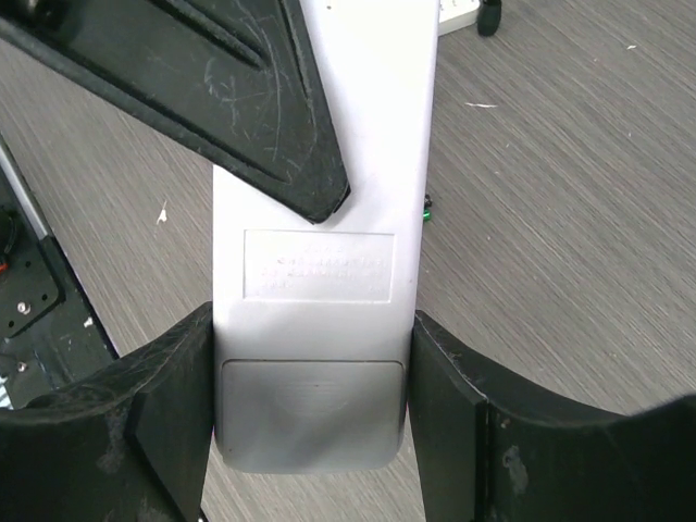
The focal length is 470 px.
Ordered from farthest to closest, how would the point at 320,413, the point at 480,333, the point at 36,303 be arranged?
the point at 36,303 → the point at 480,333 → the point at 320,413

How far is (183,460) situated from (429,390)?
0.182ft

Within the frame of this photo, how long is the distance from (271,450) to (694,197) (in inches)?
14.37

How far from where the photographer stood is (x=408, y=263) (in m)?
0.119

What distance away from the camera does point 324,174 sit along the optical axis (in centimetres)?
10.5

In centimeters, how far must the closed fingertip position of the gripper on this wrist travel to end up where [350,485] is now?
24.3

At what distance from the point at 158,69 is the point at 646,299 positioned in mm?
355

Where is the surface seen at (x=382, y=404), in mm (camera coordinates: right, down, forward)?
(9, 37, 124)

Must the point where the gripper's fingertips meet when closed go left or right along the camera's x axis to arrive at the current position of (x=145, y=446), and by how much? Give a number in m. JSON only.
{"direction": "left", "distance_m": 0.022}

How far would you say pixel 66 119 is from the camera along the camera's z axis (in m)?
0.466

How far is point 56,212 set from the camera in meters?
0.443

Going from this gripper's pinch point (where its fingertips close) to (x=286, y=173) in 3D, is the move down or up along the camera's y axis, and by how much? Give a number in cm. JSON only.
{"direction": "up", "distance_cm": 3.6}

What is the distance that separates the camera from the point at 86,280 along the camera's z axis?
1.375 feet

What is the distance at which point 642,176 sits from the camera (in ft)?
1.177

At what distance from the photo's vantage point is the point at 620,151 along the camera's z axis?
0.366 meters

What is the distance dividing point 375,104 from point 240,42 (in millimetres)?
33

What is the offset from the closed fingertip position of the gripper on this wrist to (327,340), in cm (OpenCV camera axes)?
(0.6, 0.3, -3.0)

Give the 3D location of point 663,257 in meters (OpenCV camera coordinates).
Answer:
(0.224, -0.003, 0.344)

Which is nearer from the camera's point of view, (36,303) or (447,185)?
(447,185)

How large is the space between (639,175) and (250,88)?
35.4 centimetres

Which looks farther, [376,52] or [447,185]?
[447,185]

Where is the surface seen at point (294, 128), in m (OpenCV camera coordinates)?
(-0.012, -0.028, 0.101)

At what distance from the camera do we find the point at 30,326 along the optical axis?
0.412 metres

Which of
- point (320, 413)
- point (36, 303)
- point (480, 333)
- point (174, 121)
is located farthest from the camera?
point (36, 303)

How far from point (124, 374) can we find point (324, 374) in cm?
5.0

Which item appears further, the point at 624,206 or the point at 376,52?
the point at 624,206

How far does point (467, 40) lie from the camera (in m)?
0.409
